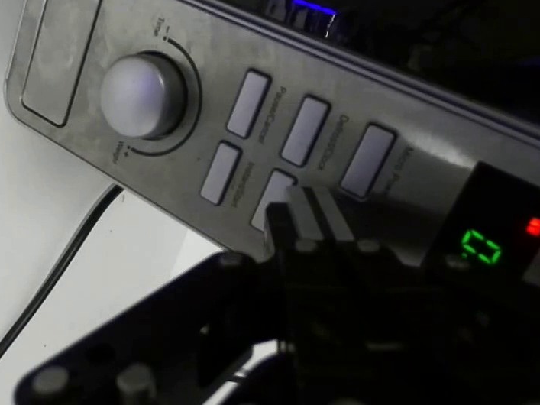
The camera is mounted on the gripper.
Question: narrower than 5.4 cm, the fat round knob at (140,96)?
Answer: yes

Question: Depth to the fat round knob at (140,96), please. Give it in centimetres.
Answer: 18 cm

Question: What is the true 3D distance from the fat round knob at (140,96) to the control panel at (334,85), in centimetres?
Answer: 7 cm

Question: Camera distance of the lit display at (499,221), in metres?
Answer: 0.15 m

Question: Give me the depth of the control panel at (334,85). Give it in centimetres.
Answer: 16 cm

